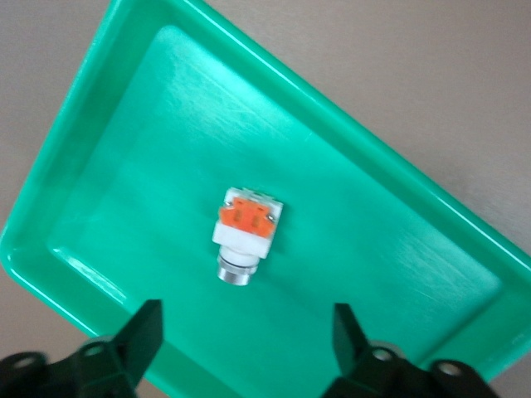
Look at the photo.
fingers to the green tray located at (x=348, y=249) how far roughly 0.099 meters
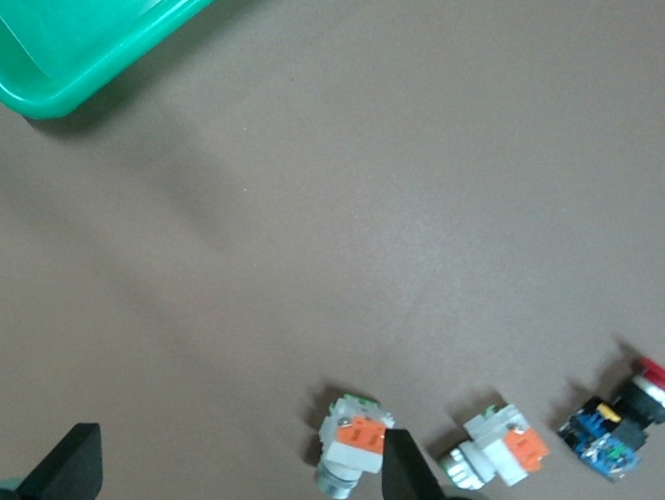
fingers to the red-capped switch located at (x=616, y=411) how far roughly 0.275 meters
